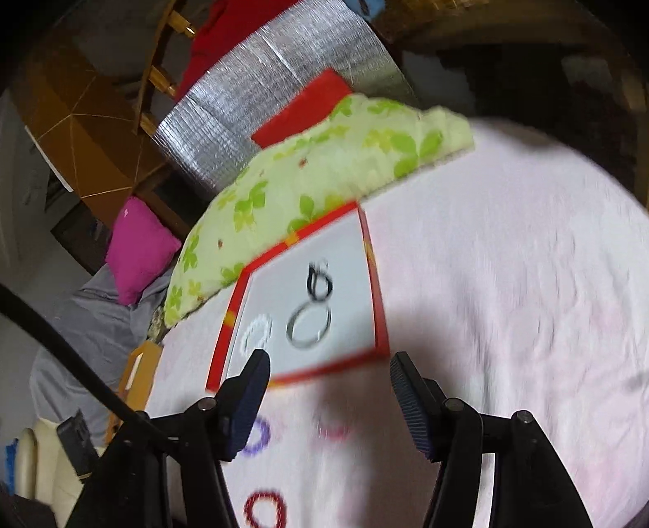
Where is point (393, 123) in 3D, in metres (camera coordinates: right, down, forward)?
(0.122, -0.256, 0.398)

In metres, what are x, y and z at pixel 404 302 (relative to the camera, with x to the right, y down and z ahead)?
(0.084, 0.040, 0.254)

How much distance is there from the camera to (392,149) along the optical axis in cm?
38.3

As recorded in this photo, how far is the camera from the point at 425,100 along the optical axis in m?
0.75

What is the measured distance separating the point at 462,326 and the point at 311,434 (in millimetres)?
174

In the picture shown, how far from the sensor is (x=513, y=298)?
0.18 m

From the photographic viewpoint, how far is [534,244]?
193 millimetres

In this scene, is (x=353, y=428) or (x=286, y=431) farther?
(x=286, y=431)

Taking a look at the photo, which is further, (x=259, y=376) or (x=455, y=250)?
(x=455, y=250)

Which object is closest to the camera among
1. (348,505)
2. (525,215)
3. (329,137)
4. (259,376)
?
(259,376)

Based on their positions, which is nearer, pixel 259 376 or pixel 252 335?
pixel 259 376

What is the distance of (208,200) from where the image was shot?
44.11 inches

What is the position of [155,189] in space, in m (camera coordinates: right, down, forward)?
(-0.744, -0.349, 0.908)

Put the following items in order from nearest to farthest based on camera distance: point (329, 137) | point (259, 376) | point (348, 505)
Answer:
point (259, 376) < point (348, 505) < point (329, 137)

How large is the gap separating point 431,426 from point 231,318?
0.40 metres

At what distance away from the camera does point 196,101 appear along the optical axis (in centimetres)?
78.8

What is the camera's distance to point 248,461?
21.6cm

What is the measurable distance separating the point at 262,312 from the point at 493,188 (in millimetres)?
387

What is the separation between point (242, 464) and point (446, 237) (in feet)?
1.19

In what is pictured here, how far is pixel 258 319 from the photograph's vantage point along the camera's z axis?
38.3 centimetres

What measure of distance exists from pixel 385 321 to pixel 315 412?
0.378 ft

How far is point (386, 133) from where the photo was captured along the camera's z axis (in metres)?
0.39
